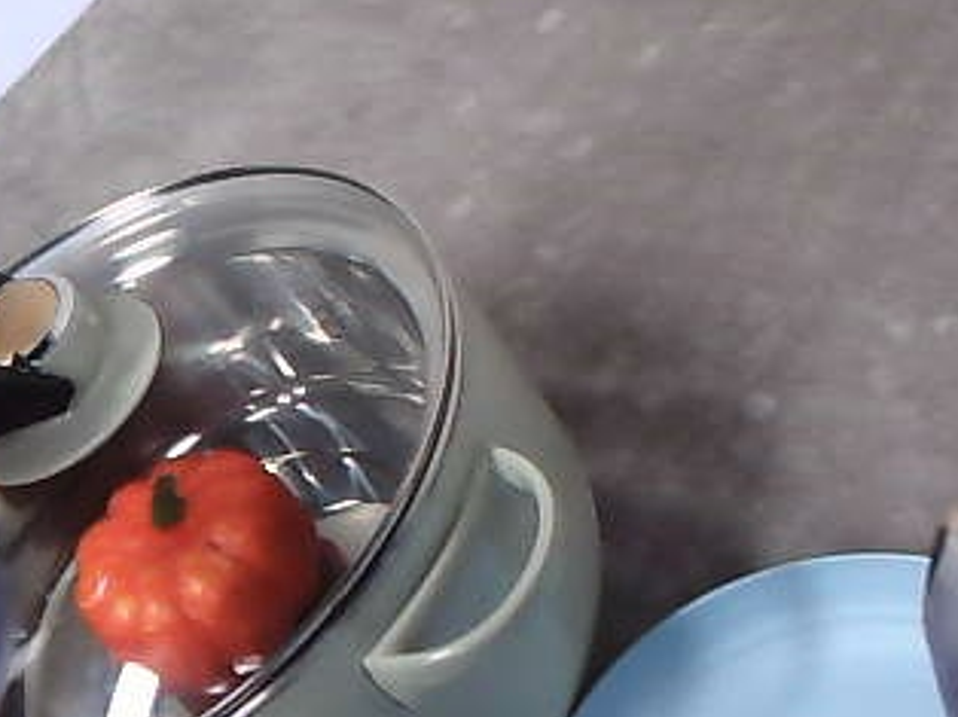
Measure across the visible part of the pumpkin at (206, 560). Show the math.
Actual size ≈ 7.5 cm
Opposite edges: (112, 655), (283, 485)
Size in the image = √((283 - 112)² + (655 - 485)²) = 241 px
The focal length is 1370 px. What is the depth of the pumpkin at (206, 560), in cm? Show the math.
Depth = focal length · actual size / size in the image = 1370 · 7.5 / 241 = 42.6 cm
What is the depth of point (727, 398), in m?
0.516
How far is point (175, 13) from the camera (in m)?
0.926
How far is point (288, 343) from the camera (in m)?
0.515
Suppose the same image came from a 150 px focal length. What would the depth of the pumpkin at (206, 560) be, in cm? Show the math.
Depth = focal length · actual size / size in the image = 150 · 7.5 / 241 = 4.7 cm
